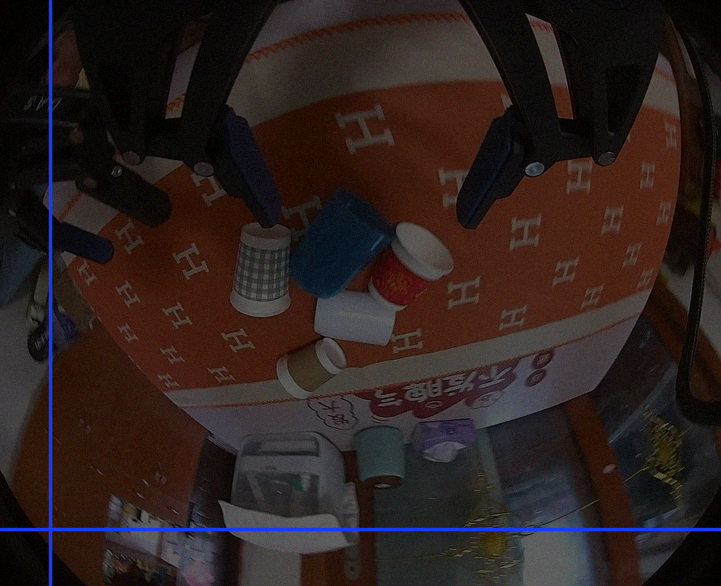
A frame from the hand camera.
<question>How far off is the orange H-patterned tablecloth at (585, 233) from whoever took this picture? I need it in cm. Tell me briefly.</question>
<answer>Its depth is about 30.8 cm.</answer>
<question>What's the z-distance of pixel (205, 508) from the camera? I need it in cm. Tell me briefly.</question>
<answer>I'd estimate 206.2 cm.</answer>
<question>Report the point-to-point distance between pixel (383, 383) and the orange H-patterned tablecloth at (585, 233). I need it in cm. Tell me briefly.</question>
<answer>About 43.3 cm.</answer>
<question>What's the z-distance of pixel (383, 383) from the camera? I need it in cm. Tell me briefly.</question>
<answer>I'd say 50.0 cm.</answer>
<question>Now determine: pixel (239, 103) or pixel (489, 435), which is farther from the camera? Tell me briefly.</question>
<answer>Looks like pixel (489, 435).</answer>
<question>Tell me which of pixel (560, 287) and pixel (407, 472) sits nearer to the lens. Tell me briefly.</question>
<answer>That would be pixel (560, 287).</answer>
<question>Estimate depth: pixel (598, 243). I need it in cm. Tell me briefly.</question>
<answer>It's roughly 31.6 cm from the lens.</answer>
